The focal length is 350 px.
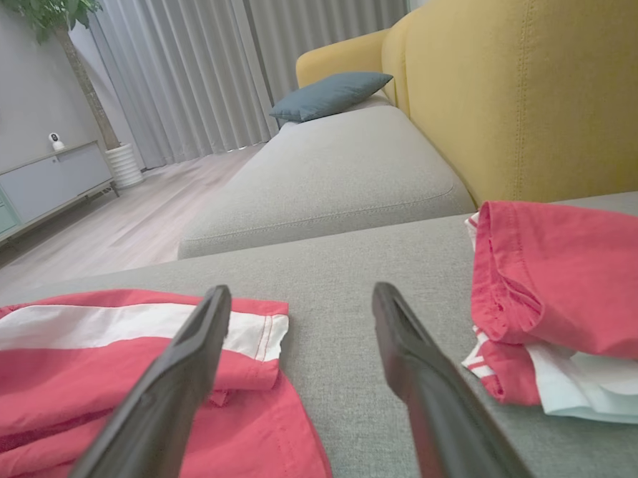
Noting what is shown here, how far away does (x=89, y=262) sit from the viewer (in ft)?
5.514

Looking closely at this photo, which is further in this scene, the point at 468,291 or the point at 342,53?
the point at 342,53

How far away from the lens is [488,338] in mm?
198

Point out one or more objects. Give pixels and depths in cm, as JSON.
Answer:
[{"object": "garment", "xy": [75, 381], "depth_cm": 20.4}]

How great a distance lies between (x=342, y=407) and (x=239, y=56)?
388.2 cm

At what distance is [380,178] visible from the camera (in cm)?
64.9

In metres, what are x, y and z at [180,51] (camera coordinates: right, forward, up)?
(-1.366, 3.520, 1.847)

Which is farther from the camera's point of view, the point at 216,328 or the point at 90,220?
the point at 90,220

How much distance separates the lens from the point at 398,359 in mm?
83

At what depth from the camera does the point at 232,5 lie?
332.7 centimetres

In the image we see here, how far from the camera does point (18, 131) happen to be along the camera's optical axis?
2.498m

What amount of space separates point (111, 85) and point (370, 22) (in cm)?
265.6

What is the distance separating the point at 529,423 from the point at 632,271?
0.104m

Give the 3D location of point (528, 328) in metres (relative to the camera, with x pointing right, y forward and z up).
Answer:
(0.104, 0.177, -0.045)

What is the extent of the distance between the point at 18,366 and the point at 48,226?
10.082 feet

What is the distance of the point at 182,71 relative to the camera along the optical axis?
3604mm

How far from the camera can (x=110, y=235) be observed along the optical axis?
201.0 centimetres
